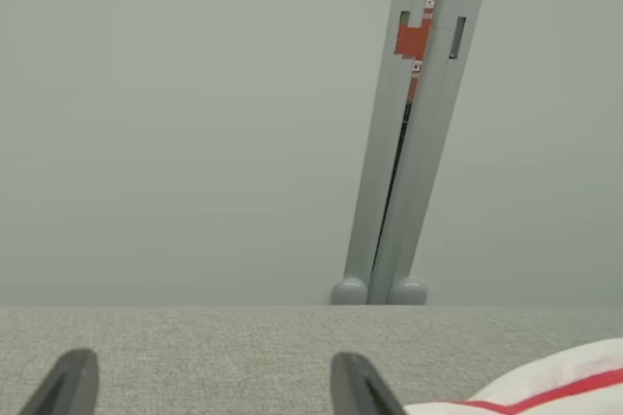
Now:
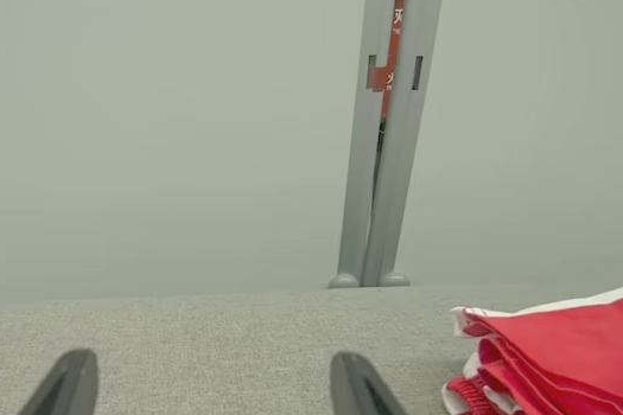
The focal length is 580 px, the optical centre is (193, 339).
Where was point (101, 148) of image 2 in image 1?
[64, 115]
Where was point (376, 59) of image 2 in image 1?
[409, 18]
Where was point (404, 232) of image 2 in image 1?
[423, 235]
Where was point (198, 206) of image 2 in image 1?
[182, 193]
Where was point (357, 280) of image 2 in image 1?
[365, 286]
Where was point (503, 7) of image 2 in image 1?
out of view
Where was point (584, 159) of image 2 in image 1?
out of view
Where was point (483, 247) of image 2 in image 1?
[513, 256]
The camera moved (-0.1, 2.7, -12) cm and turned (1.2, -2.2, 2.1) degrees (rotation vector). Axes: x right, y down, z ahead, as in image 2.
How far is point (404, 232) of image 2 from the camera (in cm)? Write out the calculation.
Match in image 1: (423, 235)
Lens distortion: small
Without the rotation = (423, 235) rotated by (-1.2, 2.2, -2.1) degrees = (444, 237)
Parallax in x = 444 - 404 = 40 px
Pixels from centre = 444 - 193 = 251 px
Depth = (focal length · move right - pixels from centre · move ahead) / parallax = (580 · (-0.1) - 251 · (-12)) / 40 = (-58 - (-3012)) / 40 = 2954 / 40 = 73.8 cm
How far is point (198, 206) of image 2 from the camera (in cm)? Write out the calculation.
Match in image 1: (182, 193)
Lens distortion: small
Without the rotation = (182, 193) rotated by (-1.2, 2.2, -2.1) degrees = (199, 206)
Parallax in x = 199 - 198 = 1 px, too small to triangulate
Depth by eye ≈ 69.6 cm
